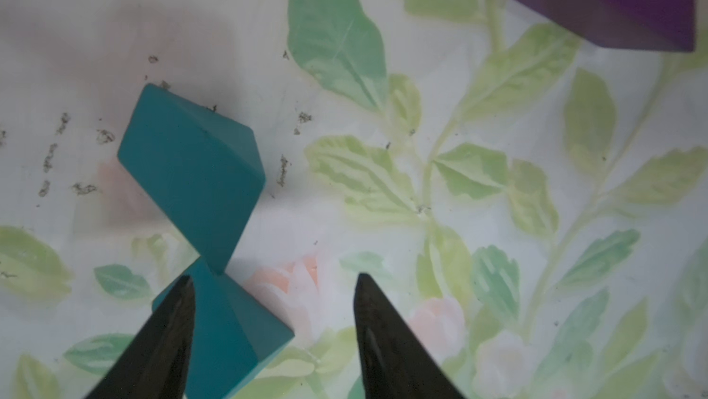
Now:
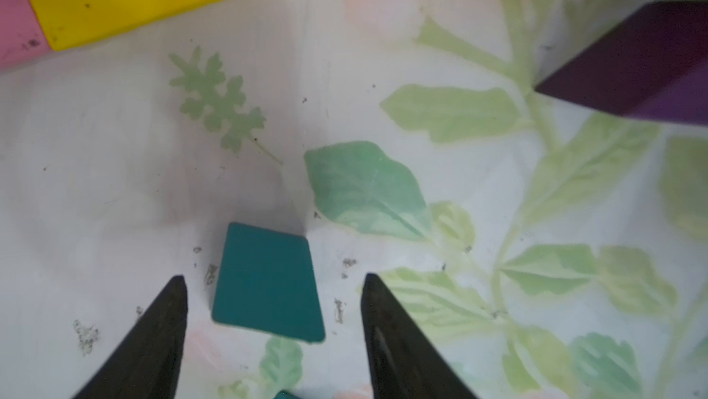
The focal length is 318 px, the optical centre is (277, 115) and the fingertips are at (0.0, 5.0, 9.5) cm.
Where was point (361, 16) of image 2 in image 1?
out of view
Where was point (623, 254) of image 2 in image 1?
[528, 171]
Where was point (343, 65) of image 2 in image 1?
out of view
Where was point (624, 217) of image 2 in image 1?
[535, 134]
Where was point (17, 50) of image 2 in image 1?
out of view
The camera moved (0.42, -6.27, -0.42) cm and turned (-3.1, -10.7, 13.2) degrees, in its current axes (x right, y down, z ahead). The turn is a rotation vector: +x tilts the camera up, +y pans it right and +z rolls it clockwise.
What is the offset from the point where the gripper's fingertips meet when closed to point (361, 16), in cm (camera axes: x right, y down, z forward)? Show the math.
In image 1: out of view, so can't triangulate
Estimated depth ~ 9.8 cm
Right of the camera ~ 2.6 cm
Down from the camera ~ -2.9 cm
From the fingertips = (right, down, depth) - fingertips = (2.6, -2.9, 9.8) - (0.0, 5.0, 9.5) = (2.6, -7.9, 0.3) cm
Between the fingers? no
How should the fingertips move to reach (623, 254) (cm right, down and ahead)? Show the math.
In image 1: (528, 171)
Lens distortion: small
Corrected for the turn = (528, 171) rotated by (3.1, 10.7, -13.2) degrees = (647, 85)
Shift in y = 85 - 254 = -169 px
Pixels from centre = 85 - 115 = -30 px
Depth = (focal length * move down - pixels from centre * move ahead) / shift = (318 * (-6.27) - (-30) * (-0.42)) / (-169) = (-1993.86 - 12.6) / (-169) = -2006.46 / (-169) = 11.9 cm
Right of the camera ~ 13.0 cm
Down from the camera ~ 4.8 cm
From the fingertips = (right, down, depth) - fingertips = (13.0, 4.8, 11.9) - (0.0, 5.0, 9.5) = (13.0, -0.2, 2.4) cm
Between the fingers? no
